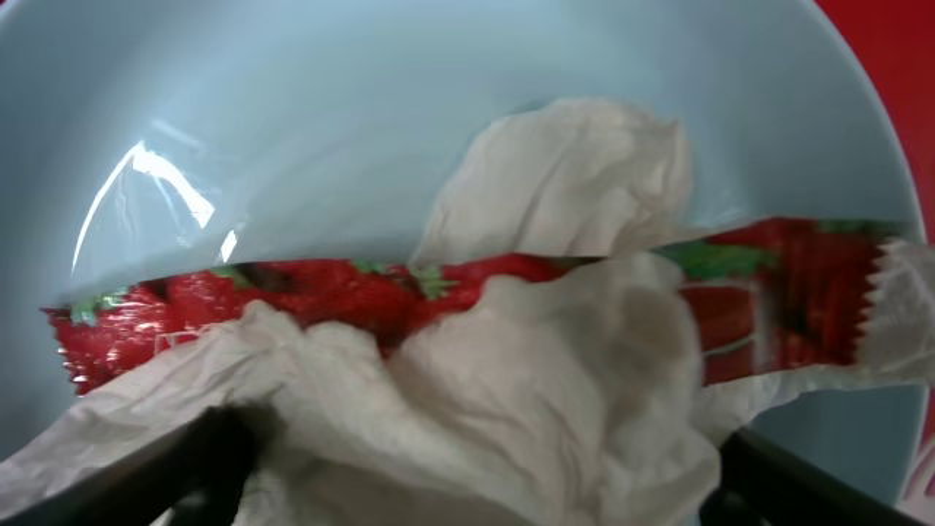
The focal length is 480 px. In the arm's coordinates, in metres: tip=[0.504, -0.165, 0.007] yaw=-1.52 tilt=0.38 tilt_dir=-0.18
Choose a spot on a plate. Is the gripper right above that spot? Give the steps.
Plate: at (238, 130)
Spot straight below the gripper: (464, 432)
Offset right in the picture: about -0.045 m
Offset up in the picture: about 0.059 m
Picture right, in the arm's axes = (cos(yaw), sin(yaw)) = (cos(-1.52), sin(-1.52)) = (0.051, -0.999)
Picture up, in the arm's axes = (-sin(yaw), cos(yaw)) = (0.999, 0.051)
Move = offset right * picture right + offset up * picture up = -0.045 * (0.051, -0.999) + 0.059 * (0.999, 0.051) = (0.057, 0.048) m
New position = tip + move = (0.504, -0.165) + (0.057, 0.048) = (0.561, -0.117) m
Length of the move = sqrt(0.057^2 + 0.048^2) = 0.075 m
Lined up (within 0.02 m)? 0.075 >= 0.02, so no
